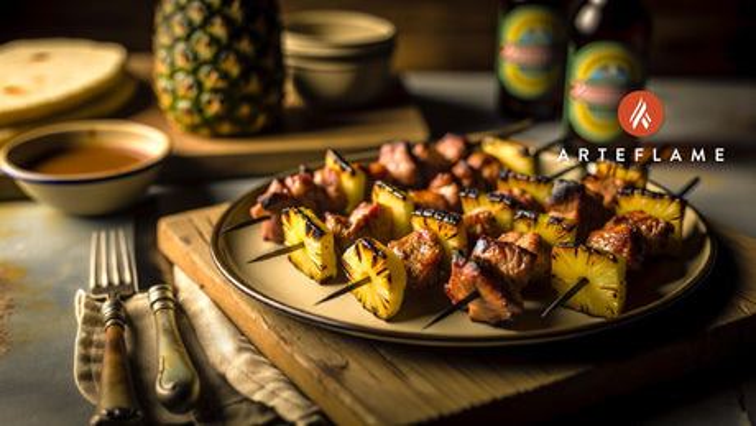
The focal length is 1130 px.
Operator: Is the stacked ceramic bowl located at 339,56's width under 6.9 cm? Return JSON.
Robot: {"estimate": false}
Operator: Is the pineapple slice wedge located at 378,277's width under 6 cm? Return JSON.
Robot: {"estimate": true}
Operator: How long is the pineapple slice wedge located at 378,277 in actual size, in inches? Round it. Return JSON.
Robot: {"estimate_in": 2}
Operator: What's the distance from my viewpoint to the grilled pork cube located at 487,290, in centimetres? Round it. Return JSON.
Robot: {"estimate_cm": 68}
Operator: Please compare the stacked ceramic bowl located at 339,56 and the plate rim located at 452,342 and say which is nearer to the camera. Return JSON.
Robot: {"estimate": "plate rim"}
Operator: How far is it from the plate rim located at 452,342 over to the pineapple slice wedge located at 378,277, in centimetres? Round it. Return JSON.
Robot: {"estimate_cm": 7}
